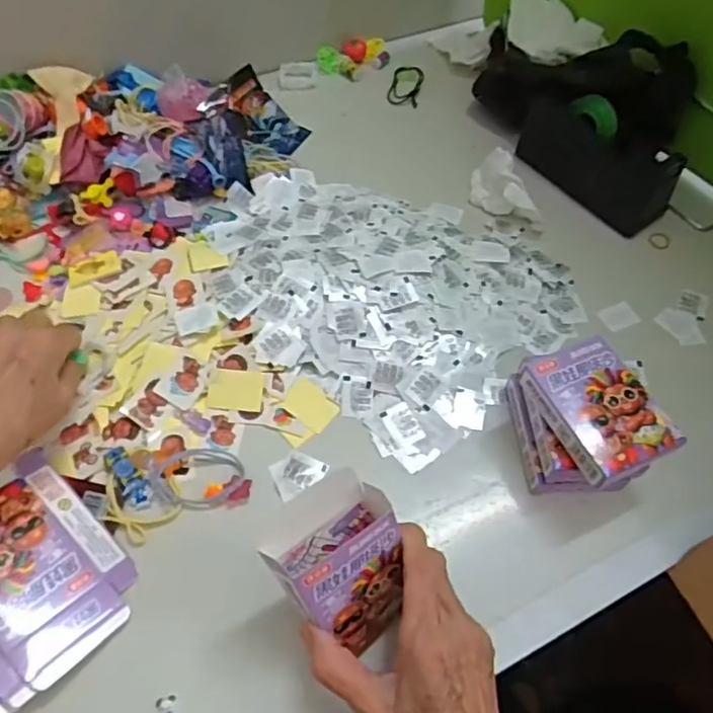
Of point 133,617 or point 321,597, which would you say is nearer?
point 321,597

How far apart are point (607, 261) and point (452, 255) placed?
0.15 metres

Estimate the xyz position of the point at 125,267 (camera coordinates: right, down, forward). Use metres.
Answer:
(-0.192, -0.073, 0.513)

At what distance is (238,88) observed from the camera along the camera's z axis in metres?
0.62

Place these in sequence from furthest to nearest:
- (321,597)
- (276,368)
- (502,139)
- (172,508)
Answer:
1. (502,139)
2. (276,368)
3. (172,508)
4. (321,597)

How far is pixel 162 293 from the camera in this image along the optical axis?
49.9 centimetres

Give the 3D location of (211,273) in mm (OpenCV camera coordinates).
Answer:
(-120, -68, 512)

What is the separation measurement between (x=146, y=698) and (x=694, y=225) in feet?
1.96

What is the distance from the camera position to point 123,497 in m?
0.42

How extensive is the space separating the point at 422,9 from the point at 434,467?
597mm

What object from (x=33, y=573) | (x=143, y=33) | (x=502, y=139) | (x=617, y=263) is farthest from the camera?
(x=143, y=33)

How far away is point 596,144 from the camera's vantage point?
1.885 ft

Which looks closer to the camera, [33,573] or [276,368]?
[33,573]

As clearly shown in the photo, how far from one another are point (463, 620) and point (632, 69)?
1.619 ft

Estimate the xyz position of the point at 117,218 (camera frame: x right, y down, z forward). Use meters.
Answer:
(-0.214, -0.124, 0.555)

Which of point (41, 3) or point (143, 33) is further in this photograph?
point (143, 33)

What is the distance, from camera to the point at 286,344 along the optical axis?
0.48 metres

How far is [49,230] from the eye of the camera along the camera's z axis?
54.4cm

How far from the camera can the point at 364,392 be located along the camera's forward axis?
476 millimetres

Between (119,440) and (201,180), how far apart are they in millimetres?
258

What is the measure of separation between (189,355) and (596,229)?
0.39 m

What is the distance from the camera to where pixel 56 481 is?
1.371 feet

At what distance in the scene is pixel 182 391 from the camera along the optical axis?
1.527ft
